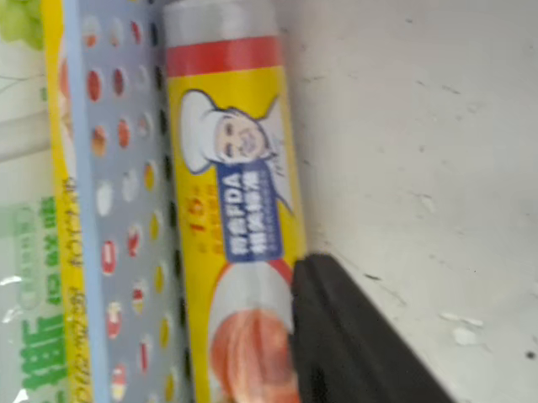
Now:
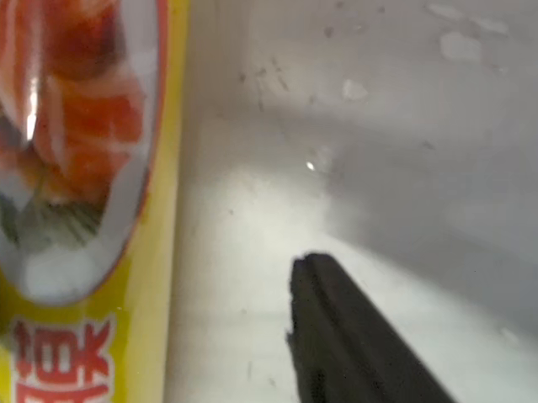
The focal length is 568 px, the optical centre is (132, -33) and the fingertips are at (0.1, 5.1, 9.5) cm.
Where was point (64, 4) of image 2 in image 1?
[267, 343]
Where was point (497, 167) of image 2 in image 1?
out of view
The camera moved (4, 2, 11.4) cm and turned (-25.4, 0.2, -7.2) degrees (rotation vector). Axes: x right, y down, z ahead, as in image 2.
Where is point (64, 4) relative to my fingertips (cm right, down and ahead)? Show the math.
In image 1: (267, 343)
Lens distortion: small
Corrected for the turn = (267, 343) rotated by (25.4, -0.2, 7.2) degrees = (217, 59)
Parallax in x = 217 - 64 = 153 px
Pixels from centre = 217 - 132 = 85 px
Depth = (focal length * move right - pixels from centre * move ahead) / parallax = (568 * 4 - 85 * 11.4) / 153 = (2272 - 969) / 153 = 1303 / 153 = 8.5 cm
Right of the camera = (x - centre x) * depth / focal length = (64 - 132) * 8.5 / 568 = -1.0 cm
Down from the camera = (y - centre y) * depth / focal length = (4 - (-33)) * 8.5 / 568 = 0.6 cm
From the fingertips = (right, down, depth) - fingertips = (-1.0, 0.6, 8.5) - (0.1, 5.1, 9.5) = (-1.1, -4.5, -1.0) cm
Would closing now pinch that exact spot? no
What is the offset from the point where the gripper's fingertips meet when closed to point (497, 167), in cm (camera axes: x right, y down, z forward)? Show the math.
In image 1: out of view, so can't triangulate
Depth by eye ~ 9.1 cm
Right of the camera ~ 5.9 cm
Down from the camera ~ 3.0 cm
From the fingertips = (right, down, depth) - fingertips = (5.9, 3.0, 9.1) - (0.1, 5.1, 9.5) = (5.8, -2.1, -0.4) cm
Would closing now pinch that exact spot? no
